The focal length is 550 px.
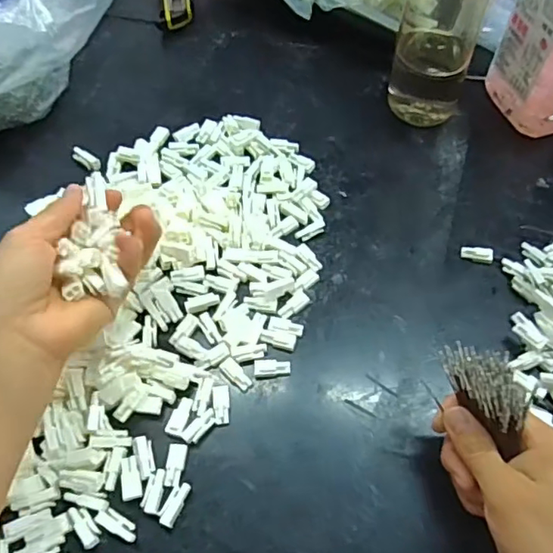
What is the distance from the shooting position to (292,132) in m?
0.517

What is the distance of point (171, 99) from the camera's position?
0.546 m

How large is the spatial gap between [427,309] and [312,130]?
20.9cm

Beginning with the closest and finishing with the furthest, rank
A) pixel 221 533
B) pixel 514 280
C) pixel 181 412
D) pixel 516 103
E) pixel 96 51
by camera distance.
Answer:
pixel 221 533 → pixel 181 412 → pixel 514 280 → pixel 516 103 → pixel 96 51

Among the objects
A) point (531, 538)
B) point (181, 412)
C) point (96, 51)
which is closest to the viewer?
point (531, 538)

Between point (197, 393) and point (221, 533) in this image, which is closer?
point (221, 533)

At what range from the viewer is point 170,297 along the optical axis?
421mm

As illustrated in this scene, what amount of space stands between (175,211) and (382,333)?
18.9 cm

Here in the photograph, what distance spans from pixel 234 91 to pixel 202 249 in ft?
0.634

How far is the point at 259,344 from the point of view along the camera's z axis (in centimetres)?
40.1

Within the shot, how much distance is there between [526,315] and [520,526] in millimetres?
170

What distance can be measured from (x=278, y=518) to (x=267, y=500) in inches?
0.50

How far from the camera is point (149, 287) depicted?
0.426 m

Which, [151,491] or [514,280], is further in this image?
[514,280]

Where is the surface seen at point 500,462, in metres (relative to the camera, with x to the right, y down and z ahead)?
(0.124, 0.103, 0.294)

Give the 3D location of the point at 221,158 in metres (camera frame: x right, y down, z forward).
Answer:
(-0.047, -0.103, 0.490)

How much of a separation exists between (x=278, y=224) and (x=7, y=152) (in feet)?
0.813

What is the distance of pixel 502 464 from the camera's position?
0.962ft

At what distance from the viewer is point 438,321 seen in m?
0.409

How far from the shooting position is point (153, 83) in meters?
0.558

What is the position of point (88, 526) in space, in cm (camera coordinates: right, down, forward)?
(-10.9, 14.7, 34.6)

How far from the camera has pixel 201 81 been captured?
0.556 meters
